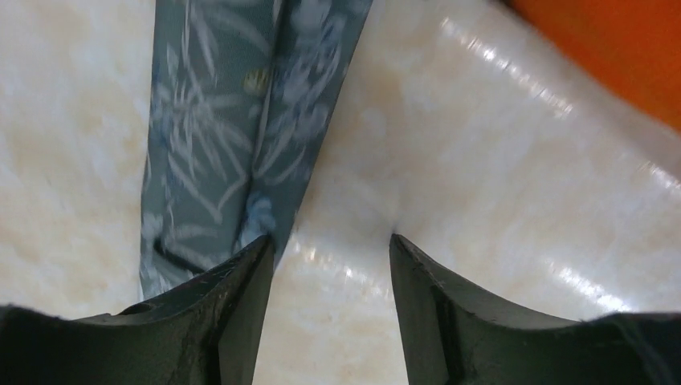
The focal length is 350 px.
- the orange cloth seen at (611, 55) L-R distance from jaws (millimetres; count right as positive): 84
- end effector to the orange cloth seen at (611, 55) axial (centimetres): 1.6
